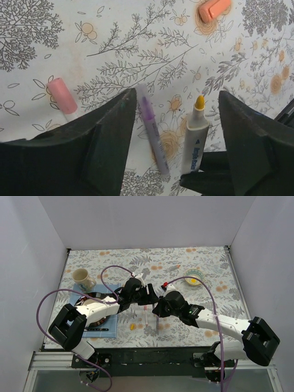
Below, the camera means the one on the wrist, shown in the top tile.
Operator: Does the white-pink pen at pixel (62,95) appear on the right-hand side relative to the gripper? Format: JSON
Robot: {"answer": false}
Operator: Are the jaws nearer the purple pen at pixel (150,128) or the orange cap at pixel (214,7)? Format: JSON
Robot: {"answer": "purple pen"}
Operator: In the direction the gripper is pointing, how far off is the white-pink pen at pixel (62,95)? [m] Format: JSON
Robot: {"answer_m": 0.019}
